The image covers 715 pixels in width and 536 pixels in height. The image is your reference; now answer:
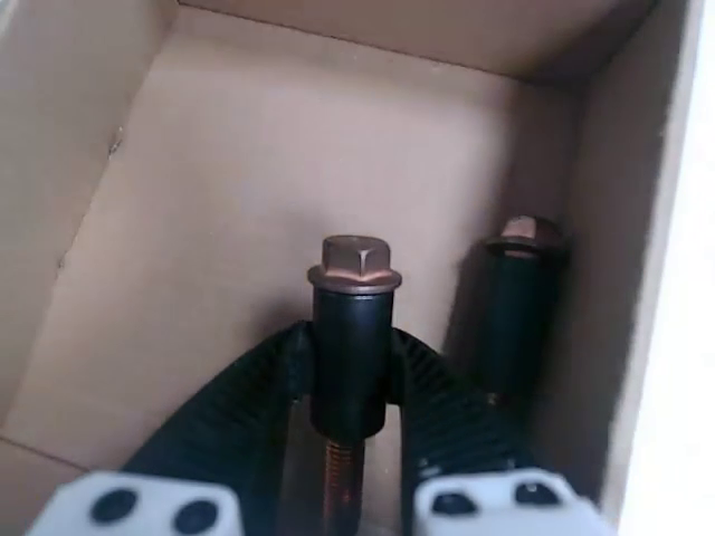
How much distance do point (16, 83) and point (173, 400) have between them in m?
0.091

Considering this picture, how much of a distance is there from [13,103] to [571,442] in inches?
5.88

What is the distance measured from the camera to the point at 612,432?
0.292 ft

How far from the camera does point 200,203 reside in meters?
0.158

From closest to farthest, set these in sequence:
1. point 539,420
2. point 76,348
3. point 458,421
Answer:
point 458,421 → point 539,420 → point 76,348

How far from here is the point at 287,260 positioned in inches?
5.98

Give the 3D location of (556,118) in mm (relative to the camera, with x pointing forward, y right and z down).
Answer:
(157, 59, -46)

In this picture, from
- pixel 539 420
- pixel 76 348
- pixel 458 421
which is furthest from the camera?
pixel 76 348

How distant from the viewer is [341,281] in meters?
0.117

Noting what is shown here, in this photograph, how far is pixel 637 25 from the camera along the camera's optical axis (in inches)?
4.98

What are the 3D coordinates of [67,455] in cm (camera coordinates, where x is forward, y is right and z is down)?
(14.2, -8.4, 5.2)

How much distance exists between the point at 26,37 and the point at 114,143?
0.044 metres

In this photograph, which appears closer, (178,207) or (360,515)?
(360,515)

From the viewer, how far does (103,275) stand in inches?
6.06

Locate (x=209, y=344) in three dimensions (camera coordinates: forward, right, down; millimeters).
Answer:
(147, -46, 22)

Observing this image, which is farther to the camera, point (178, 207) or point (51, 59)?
point (178, 207)

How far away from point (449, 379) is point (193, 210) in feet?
0.313

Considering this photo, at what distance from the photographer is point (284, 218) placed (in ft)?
0.509

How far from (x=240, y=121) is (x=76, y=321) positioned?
79mm

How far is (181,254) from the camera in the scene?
0.506 ft

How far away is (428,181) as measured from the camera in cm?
15.5

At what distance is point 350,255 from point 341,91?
0.238ft

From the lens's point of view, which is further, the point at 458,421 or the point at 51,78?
the point at 51,78
